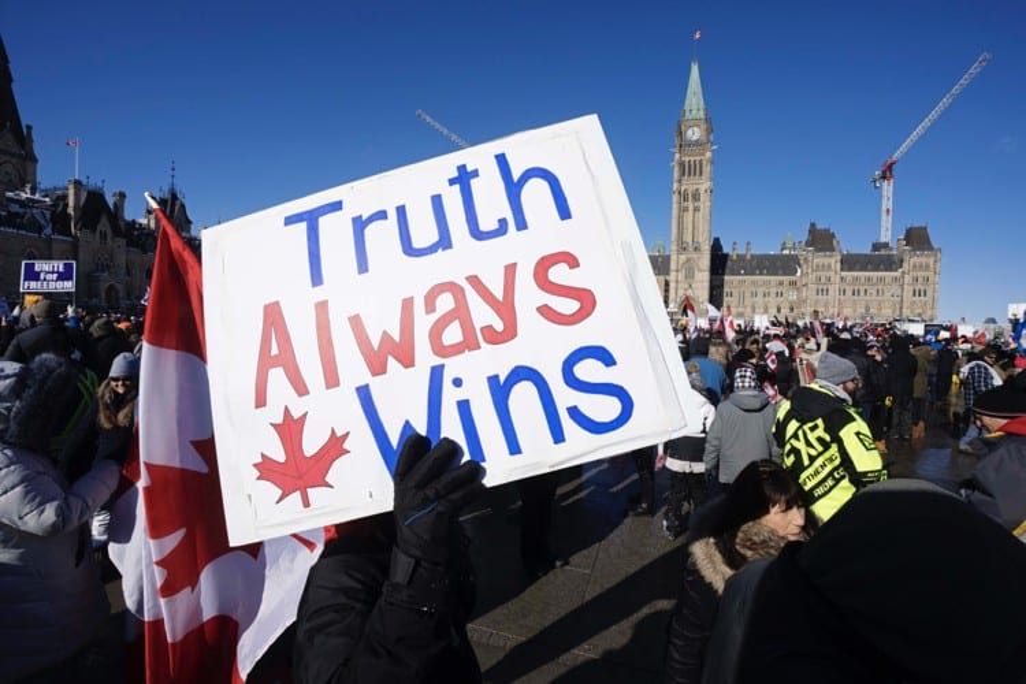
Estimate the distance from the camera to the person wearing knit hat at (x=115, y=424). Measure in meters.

Roughly 3.98 m.

